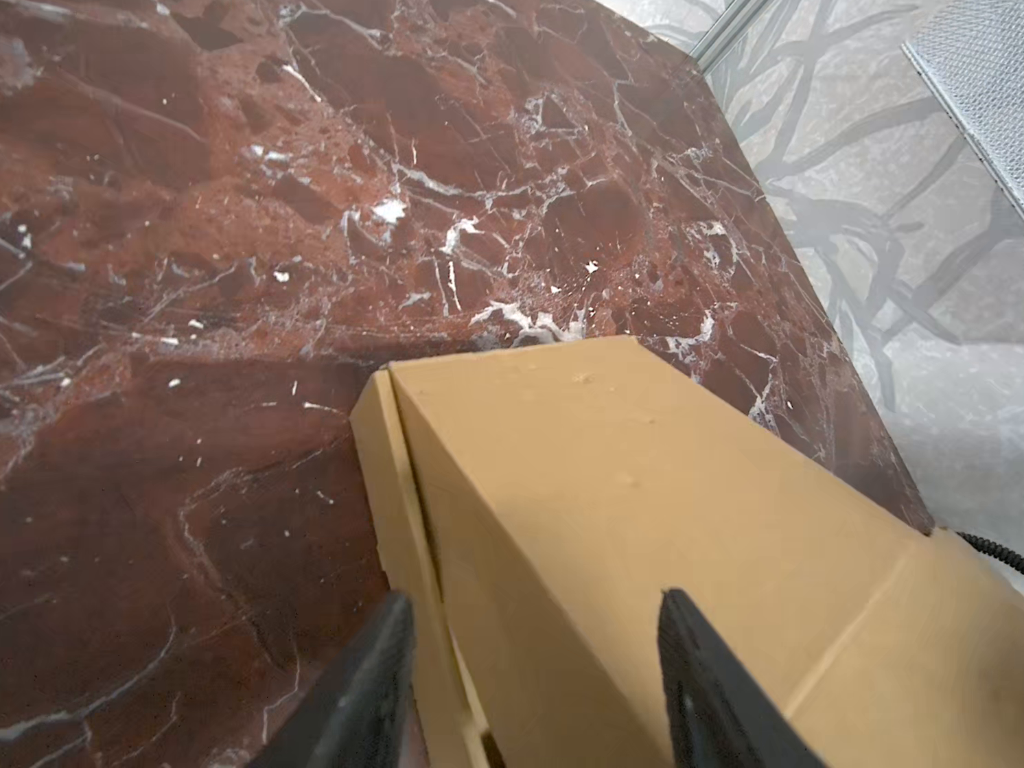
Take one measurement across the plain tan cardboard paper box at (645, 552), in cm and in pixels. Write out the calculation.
Real size ≈ 22.9 cm
Edge pixels: (379, 552), (972, 552)
Size in the image = 972 - 379 = 593 px
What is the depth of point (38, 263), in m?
0.17
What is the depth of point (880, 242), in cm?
59.5
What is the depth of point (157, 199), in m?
0.21
